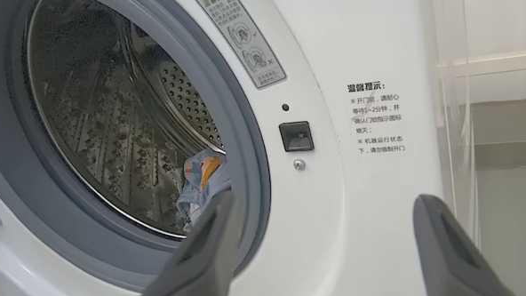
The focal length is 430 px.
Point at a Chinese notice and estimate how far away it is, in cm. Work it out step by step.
Pixel: (375, 102)
Opposite edges: (372, 81), (380, 154)
Size in the image = √((380 - 372)² + (154 - 81)²) = 73 px
Real size ≈ 4.4 cm
Depth = focal length · real size / size in the image = 430 · 4.4 / 73 = 25.9 cm
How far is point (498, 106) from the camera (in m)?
1.022
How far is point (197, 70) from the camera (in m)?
0.292
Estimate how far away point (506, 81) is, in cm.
98.3
